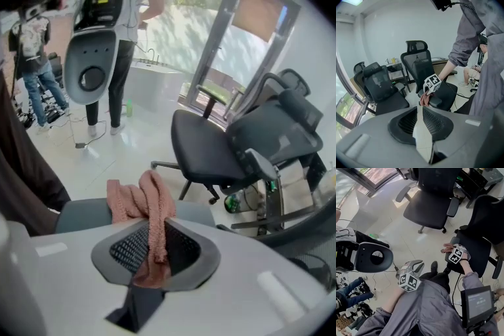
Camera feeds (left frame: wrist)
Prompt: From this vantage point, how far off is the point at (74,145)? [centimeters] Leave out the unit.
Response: 76.7

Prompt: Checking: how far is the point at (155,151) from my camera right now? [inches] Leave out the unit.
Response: 39.1

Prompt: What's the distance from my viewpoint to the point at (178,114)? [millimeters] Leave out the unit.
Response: 570

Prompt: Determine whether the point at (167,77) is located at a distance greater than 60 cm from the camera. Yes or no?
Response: Yes.

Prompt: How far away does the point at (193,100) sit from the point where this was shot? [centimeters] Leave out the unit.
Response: 167.1

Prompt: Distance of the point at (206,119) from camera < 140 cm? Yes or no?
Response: Yes.

